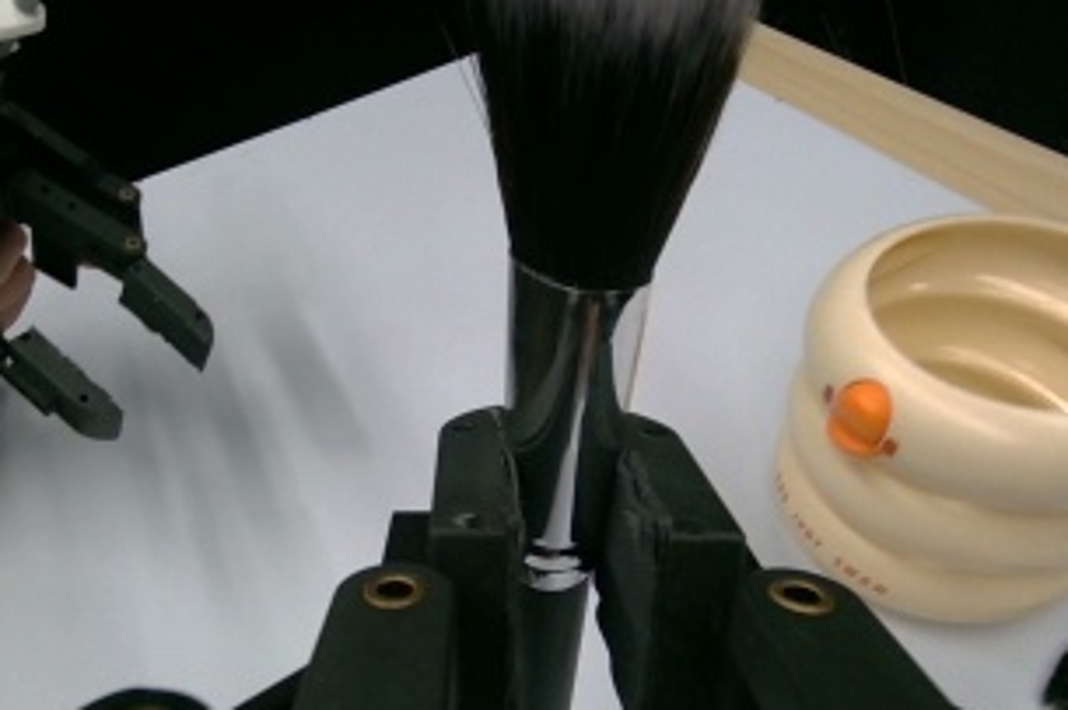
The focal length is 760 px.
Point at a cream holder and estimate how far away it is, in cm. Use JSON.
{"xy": [1003, 414], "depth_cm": 18.5}
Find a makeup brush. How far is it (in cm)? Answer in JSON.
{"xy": [607, 68], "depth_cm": 5.9}
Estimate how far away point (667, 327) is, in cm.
35.8
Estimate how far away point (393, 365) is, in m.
0.369
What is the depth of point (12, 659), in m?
0.296
